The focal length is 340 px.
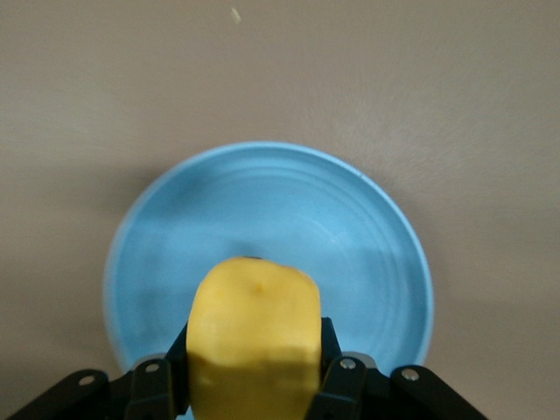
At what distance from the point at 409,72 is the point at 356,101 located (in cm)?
3.5

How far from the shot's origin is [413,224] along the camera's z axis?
0.692ft

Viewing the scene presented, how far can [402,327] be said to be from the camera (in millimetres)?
205

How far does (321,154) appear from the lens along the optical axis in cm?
19.5

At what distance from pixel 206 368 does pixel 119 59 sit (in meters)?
0.195

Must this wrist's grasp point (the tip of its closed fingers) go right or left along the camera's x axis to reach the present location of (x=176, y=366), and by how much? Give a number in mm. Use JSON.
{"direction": "left", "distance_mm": 27}

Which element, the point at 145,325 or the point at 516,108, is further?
the point at 145,325

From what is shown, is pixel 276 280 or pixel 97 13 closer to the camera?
pixel 276 280

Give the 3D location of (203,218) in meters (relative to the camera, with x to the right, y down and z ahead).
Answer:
(-0.050, 0.004, 0.215)

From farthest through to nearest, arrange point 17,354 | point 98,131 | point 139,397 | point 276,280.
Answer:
point 17,354 → point 98,131 → point 276,280 → point 139,397

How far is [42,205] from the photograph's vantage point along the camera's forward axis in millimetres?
230

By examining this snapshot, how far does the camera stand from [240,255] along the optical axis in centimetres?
21.7

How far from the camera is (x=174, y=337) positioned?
8.89 inches

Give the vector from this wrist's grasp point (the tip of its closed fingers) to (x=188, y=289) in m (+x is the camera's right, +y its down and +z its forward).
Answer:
(-0.051, -0.008, 0.059)

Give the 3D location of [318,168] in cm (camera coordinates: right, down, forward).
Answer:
(2.2, -2.5, 20.0)

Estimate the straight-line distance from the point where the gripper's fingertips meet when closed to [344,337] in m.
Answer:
0.076

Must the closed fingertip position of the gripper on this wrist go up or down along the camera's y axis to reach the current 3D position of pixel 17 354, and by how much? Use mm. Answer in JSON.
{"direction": "down", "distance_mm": 45}

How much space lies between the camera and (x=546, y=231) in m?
0.205

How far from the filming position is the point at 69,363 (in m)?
0.243

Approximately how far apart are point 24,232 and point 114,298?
8.4 cm

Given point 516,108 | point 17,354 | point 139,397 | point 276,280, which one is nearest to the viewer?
point 139,397

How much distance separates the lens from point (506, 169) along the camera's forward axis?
0.665ft

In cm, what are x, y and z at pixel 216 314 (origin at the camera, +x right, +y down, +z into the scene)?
(-2.5, 3.9, 12.7)

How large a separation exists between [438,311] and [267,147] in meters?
0.150

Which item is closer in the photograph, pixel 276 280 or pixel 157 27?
pixel 276 280
